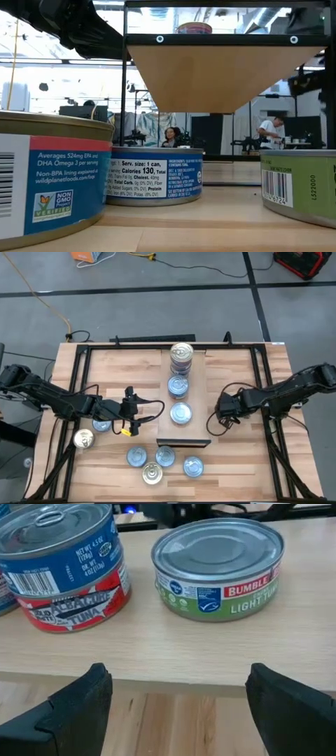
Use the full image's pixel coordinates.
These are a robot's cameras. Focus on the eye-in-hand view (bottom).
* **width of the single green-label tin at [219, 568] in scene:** 7 cm
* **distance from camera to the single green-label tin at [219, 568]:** 16 cm
